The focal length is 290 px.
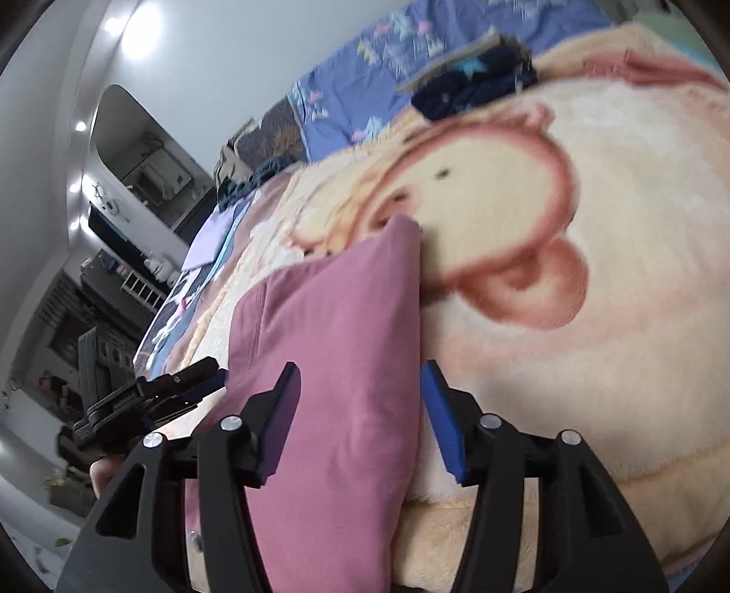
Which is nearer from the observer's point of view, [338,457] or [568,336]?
[568,336]

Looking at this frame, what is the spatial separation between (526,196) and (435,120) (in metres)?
0.30

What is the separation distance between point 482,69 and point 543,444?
44.8cm

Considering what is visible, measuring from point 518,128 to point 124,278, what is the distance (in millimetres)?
4647

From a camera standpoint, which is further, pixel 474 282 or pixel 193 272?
pixel 193 272

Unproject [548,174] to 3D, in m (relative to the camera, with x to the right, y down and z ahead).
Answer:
(0.147, -0.098, 0.180)

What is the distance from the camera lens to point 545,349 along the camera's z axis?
11.8 cm

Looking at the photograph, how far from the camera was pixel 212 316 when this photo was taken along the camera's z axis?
543 millimetres

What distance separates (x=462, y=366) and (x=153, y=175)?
170.27 inches

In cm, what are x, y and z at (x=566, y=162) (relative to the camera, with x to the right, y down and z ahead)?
(16.7, -11.0, 17.4)

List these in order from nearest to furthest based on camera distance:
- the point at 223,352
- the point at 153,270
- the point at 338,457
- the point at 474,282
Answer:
the point at 338,457 → the point at 474,282 → the point at 223,352 → the point at 153,270

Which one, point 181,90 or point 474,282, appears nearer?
point 474,282

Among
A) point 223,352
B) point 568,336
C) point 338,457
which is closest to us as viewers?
point 568,336

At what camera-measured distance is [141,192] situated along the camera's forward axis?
273.3cm

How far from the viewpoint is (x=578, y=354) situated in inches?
4.13

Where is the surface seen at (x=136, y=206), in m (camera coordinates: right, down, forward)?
(-2.417, -0.952, 2.195)

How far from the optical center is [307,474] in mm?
142

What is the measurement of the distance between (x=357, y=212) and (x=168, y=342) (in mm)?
597

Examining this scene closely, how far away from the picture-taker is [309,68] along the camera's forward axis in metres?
1.03

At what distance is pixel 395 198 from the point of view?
306 mm

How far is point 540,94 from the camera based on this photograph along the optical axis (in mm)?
258

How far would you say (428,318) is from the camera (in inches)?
6.99

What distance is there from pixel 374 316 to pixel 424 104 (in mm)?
398
